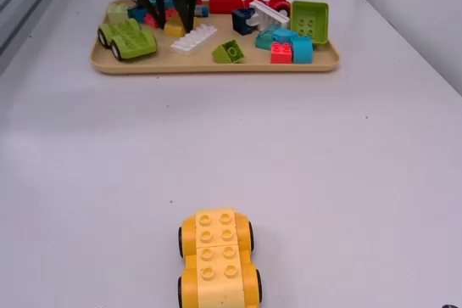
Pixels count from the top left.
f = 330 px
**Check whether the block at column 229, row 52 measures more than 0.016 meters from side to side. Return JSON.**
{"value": true}

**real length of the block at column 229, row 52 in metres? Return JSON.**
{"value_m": 0.044}

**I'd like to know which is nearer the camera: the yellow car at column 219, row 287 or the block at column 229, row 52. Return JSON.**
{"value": "yellow car"}

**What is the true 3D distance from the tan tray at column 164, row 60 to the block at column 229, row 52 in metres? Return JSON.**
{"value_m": 0.100}

